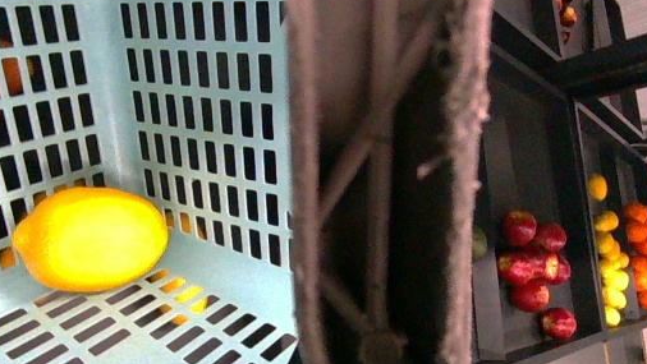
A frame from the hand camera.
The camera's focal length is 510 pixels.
What is the length of the lemon at (91, 239) at its widest or tallest, whichever is longer (metres)? 0.083 m.
I'm curious how wide the lemon at (91, 239) is. In metres, please. 0.059 m.
